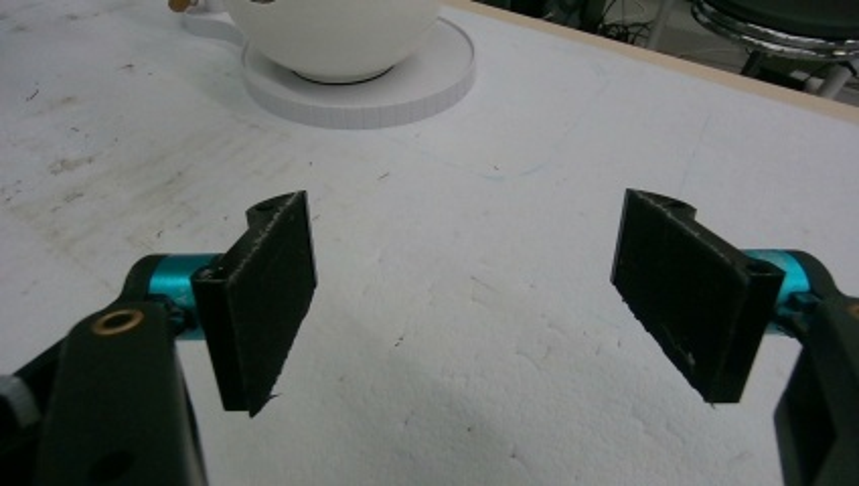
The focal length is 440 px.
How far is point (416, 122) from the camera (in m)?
0.28
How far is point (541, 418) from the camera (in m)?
0.15
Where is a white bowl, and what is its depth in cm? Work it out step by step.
Location: (339, 39)
Endpoints: (250, 41), (422, 41)
Apparent size = 422 - 250 = 172 px
Actual size: about 10.1 cm
Distance from the camera = focal length * actual size / apparent size = 440 * 10.1 / 172 = 25.8 cm
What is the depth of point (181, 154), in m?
0.25
